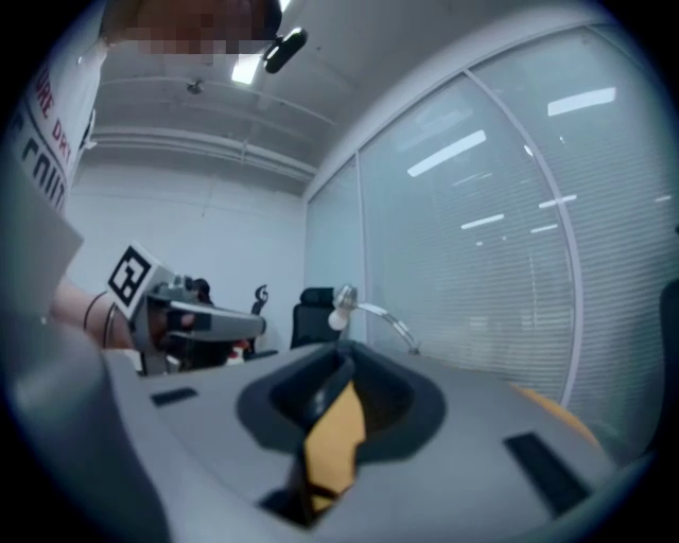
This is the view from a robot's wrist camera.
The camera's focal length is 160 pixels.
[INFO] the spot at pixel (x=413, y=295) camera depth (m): 0.80
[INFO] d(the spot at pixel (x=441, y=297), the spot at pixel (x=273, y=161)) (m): 2.34
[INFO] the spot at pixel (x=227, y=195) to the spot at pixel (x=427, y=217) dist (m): 2.38
